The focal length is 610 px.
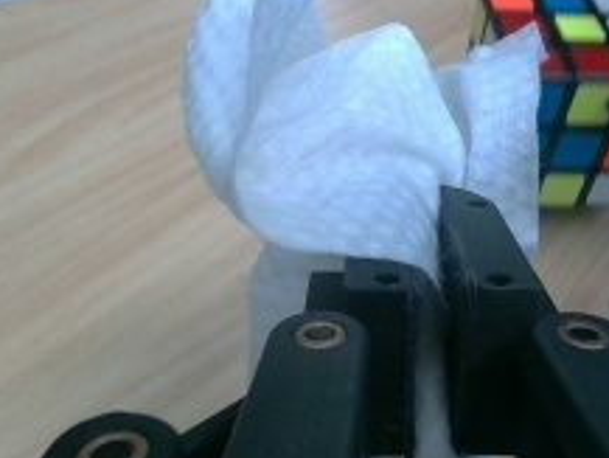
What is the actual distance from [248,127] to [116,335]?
5.14 inches

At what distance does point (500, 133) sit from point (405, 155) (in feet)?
0.085

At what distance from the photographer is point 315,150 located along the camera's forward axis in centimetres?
9.2

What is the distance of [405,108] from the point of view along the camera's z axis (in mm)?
94

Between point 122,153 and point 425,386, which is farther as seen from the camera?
point 122,153

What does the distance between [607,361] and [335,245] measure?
0.123ft

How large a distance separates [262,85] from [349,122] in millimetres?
18

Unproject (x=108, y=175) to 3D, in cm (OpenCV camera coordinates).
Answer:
(-8.0, -2.2, 25.8)

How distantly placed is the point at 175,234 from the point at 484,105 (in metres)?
0.153

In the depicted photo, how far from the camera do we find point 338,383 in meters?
0.061

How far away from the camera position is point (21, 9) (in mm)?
350

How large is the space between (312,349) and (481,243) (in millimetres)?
29

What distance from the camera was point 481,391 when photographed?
2.96 inches

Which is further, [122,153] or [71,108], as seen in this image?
[71,108]

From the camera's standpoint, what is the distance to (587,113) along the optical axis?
18.4 cm

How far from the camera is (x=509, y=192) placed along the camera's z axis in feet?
0.340

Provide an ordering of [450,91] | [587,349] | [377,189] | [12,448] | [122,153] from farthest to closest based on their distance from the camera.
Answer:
[122,153], [12,448], [450,91], [377,189], [587,349]

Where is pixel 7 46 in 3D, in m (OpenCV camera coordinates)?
(-0.151, -0.094, 0.324)

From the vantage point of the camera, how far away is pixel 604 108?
0.182 meters

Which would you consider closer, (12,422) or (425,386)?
(425,386)

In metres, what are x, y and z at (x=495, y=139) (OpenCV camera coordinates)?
(0.034, -0.016, 0.106)

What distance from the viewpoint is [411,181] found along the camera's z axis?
3.56 inches

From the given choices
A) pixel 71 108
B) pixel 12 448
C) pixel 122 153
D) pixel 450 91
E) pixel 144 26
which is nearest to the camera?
pixel 450 91
